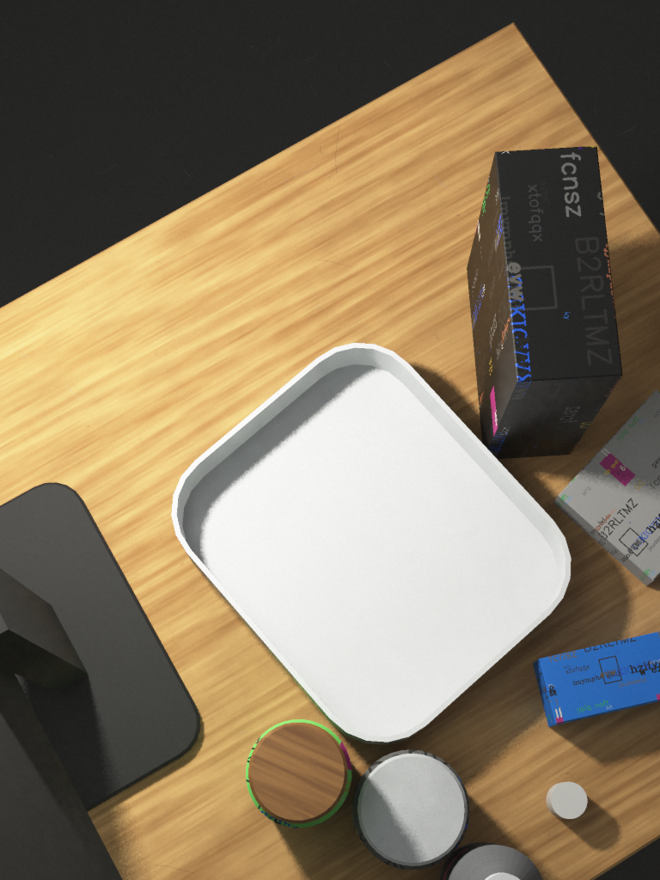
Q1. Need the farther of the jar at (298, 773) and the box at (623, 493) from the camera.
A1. The box, by depth.

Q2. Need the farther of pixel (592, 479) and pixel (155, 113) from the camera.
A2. Pixel (155, 113), by depth.

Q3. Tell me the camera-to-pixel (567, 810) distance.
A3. Its depth is about 1041 mm.

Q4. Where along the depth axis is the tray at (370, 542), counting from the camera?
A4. 1106 mm.

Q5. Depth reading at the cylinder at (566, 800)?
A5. The depth is 1043 mm.

